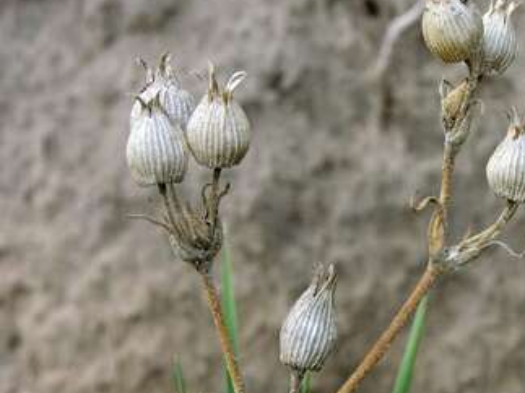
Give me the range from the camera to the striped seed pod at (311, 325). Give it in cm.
25.3 cm or so.
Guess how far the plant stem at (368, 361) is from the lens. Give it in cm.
24.9 cm or so.
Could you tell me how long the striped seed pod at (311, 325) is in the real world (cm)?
I'd say 1.5 cm.
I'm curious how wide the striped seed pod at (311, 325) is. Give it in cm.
Close to 0.7 cm.
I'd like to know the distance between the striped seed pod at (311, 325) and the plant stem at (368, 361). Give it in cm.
Just about 1.0 cm.
